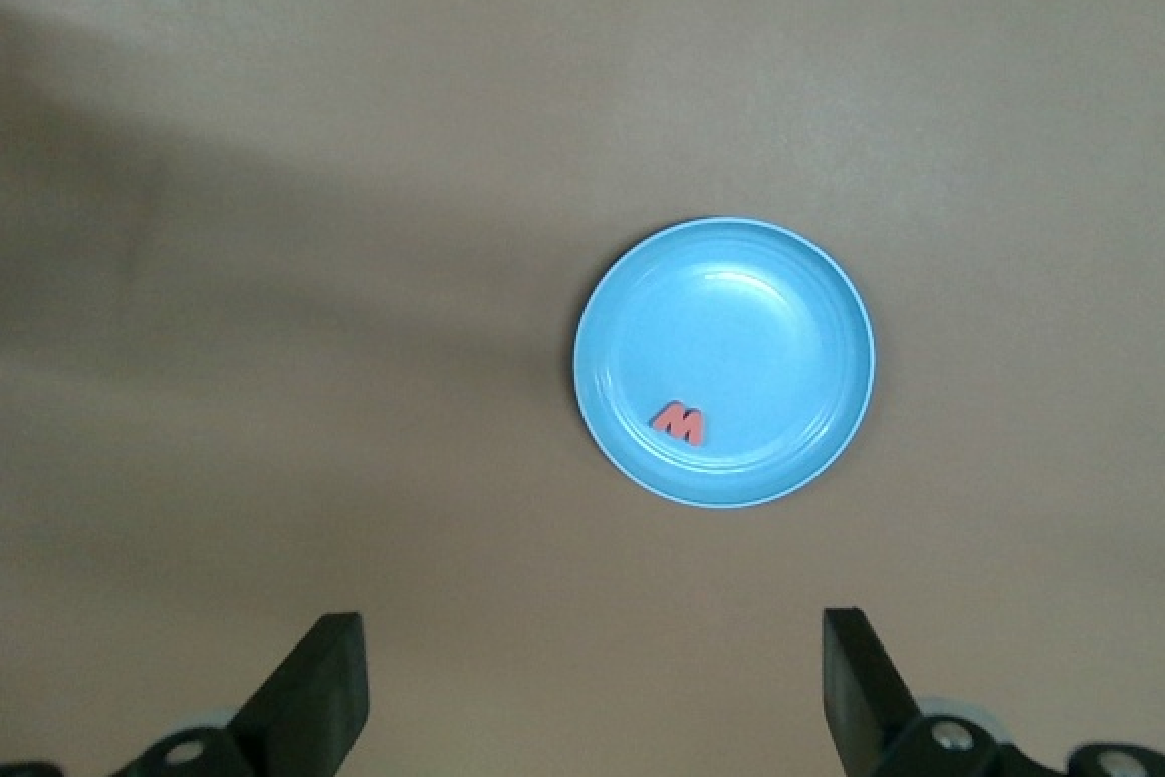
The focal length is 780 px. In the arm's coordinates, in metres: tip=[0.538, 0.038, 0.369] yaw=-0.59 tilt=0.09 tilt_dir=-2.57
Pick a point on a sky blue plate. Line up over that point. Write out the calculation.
Sky blue plate: at (744, 308)
Spot straight below the gripper: (645, 320)
Offset right in the picture ~ 0.066 m
Offset up in the picture ~ 0.007 m
Picture right, in the arm's axes = (cos(yaw), sin(yaw)) = (cos(-0.59), sin(-0.59)) = (0.831, -0.556)
Picture up, in the arm's axes = (-sin(yaw), cos(yaw)) = (0.556, 0.831)
Move = offset right * picture right + offset up * picture up = 0.066 * (0.831, -0.556) + 0.007 * (0.556, 0.831) = (0.059, -0.031) m
Target = tip + move = (0.538, 0.038) + (0.059, -0.031) = (0.597, 0.007) m
Distance to move = sqrt(0.059**2 + (-0.031)**2) = 0.067 m
Lined up before the move (within 0.02 m)? 0.067 >= 0.02, so no
